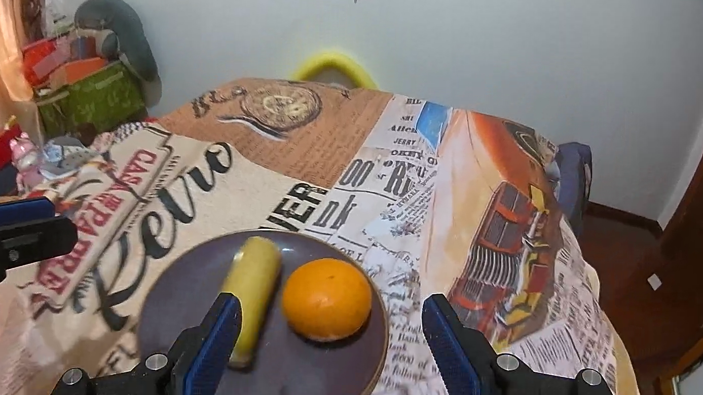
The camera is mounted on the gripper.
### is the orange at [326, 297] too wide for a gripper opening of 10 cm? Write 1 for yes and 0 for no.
0

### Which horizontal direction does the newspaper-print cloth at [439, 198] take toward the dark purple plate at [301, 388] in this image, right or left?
left

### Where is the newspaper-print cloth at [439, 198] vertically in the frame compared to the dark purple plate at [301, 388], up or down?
up

